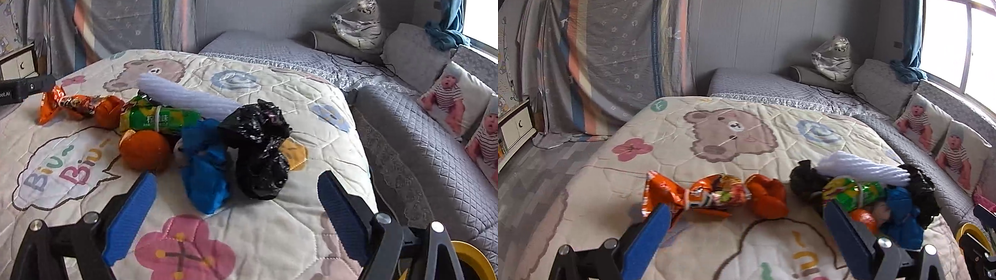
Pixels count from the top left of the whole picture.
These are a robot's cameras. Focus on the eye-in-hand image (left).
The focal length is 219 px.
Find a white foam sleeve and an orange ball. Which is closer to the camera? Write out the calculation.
White foam sleeve: at (188, 97), depth ~ 26.0 cm
Orange ball: at (145, 150), depth ~ 23.1 cm
Compare the depths: 23.1 < 26.0
Closer: orange ball
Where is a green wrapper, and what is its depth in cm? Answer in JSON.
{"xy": [162, 119], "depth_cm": 25.8}
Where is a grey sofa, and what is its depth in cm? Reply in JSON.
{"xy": [415, 138], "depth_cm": 59.4}
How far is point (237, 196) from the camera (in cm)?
20.9
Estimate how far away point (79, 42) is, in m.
1.549
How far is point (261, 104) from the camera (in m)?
0.233
